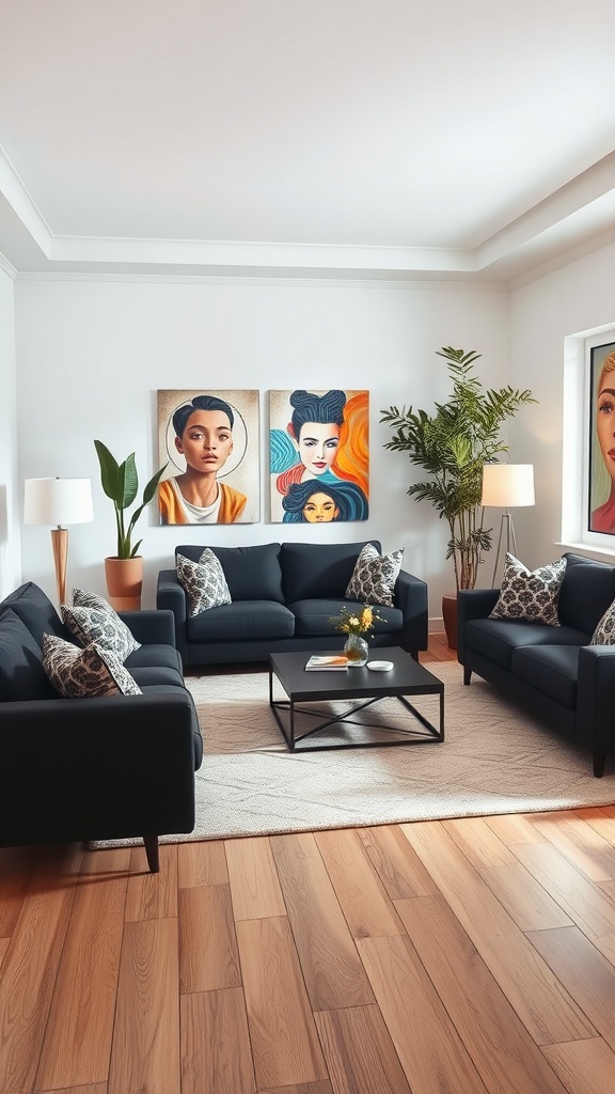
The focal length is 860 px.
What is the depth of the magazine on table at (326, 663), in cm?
449.2
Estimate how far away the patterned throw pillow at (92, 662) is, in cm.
302.3
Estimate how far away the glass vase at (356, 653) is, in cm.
446.9
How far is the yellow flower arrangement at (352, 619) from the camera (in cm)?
443.0
